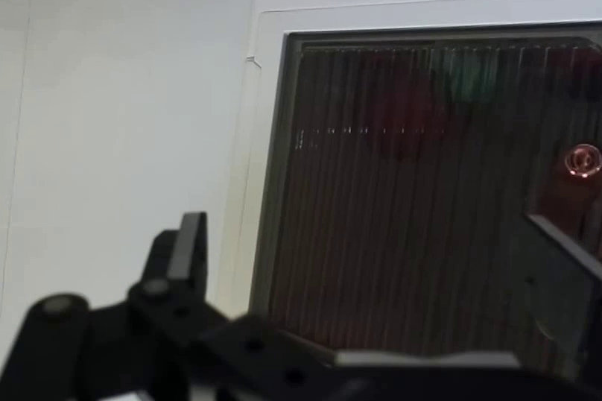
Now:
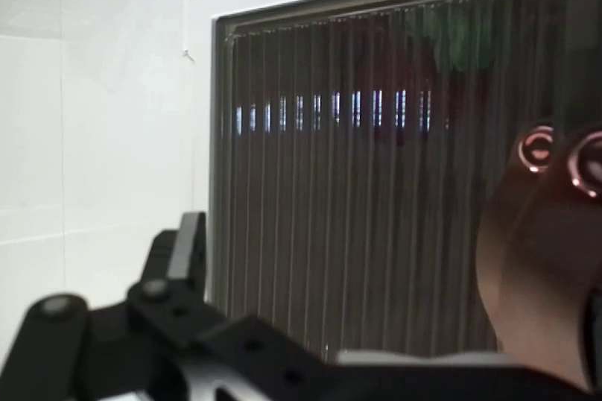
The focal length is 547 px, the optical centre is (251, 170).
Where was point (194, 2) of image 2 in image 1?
[265, 16]
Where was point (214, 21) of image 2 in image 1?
[286, 35]
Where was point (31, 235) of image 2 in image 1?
out of view
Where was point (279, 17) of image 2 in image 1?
[346, 41]
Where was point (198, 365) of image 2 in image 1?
on the gripper
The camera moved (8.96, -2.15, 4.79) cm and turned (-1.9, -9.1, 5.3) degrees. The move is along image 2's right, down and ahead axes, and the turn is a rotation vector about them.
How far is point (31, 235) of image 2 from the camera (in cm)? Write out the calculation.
Match in image 1: out of view, so can't triangulate
Depth ~ 122.5 cm
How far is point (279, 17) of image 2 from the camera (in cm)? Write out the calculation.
Match in image 1: (346, 41)
Lens distortion: small
Without the rotation = (346, 41) rotated by (1.9, 9.1, -5.3) degrees = (426, 3)
Shift in x = 426 - 279 = 147 px
Pixels from centre = 426 - 251 = 175 px
Depth = (focal length * move right - pixels from centre * move ahead) / shift = (547 * 8.96 - 175 * 4.79) / 147 = (4901.12 - 838.25) / 147 = 4062.87 / 147 = 27.6 cm
